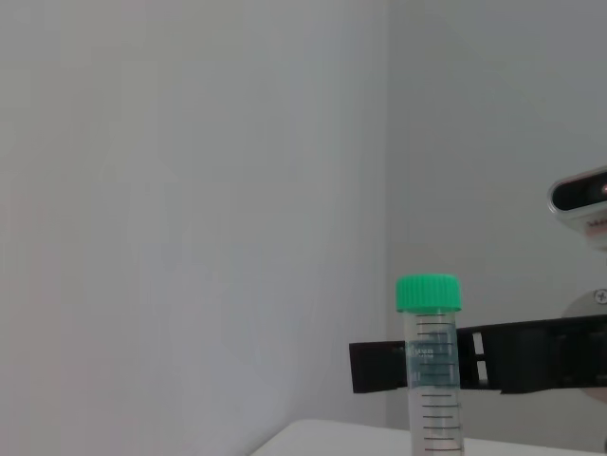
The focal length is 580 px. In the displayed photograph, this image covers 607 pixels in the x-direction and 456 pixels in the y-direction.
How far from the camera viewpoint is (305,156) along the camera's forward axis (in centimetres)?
71.8

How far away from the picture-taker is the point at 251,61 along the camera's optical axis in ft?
1.97

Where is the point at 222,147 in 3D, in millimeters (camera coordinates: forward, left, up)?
(555, 72, 80)

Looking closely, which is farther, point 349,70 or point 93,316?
point 349,70

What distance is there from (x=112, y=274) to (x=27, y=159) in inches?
4.13

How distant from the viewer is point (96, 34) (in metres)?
0.41

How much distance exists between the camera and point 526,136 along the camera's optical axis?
0.91 metres

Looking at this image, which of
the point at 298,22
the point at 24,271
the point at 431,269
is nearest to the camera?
the point at 24,271

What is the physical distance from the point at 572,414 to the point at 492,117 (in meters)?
0.47

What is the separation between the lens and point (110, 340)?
427 mm

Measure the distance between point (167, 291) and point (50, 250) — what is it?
122 mm

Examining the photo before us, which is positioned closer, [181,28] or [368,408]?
[181,28]

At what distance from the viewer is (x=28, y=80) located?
364mm

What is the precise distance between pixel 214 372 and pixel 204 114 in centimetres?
24.0

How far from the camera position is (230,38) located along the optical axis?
0.57 metres

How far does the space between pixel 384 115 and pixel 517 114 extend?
0.21 metres

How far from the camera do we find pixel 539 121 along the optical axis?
0.90m

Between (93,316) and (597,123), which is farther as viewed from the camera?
(597,123)

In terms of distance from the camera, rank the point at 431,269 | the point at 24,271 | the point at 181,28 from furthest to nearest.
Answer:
1. the point at 431,269
2. the point at 181,28
3. the point at 24,271

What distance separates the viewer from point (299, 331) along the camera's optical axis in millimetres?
702

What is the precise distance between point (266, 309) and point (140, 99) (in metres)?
0.28

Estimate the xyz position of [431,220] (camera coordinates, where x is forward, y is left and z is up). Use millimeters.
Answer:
(968, -224, 16)

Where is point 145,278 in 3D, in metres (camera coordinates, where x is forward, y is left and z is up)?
(0.459, 0.120, -0.038)
